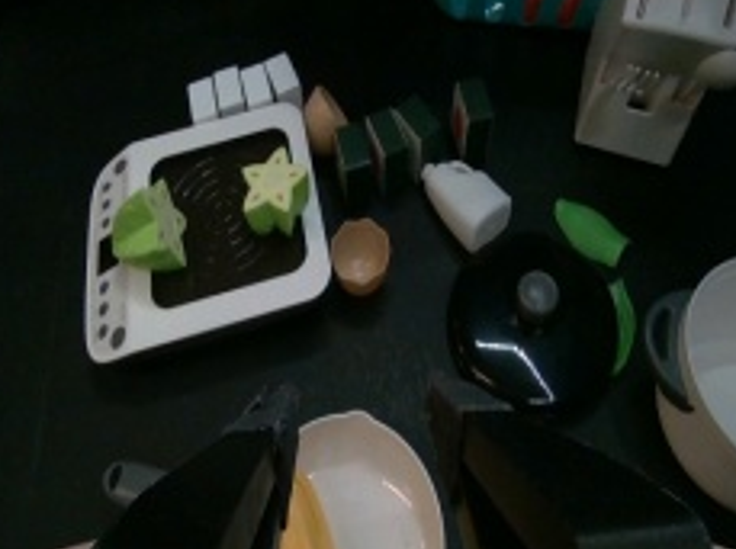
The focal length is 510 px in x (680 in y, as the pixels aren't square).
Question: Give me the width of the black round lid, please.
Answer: ~10.7 cm

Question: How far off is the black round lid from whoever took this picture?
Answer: ~32.1 cm

